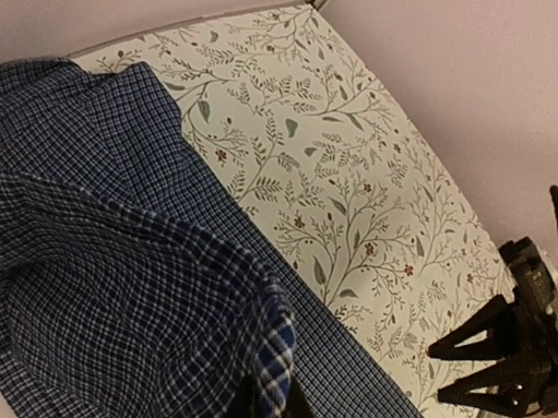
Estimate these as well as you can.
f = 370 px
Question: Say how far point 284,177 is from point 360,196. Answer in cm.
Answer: 11.9 cm.

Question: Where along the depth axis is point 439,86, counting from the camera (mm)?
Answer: 627 mm.

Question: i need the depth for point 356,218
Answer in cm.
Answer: 46.7 cm.

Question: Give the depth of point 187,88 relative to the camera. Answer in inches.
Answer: 16.1 in.

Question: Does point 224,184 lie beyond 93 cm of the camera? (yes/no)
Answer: No.

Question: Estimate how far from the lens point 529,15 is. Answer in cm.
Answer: 45.9 cm.

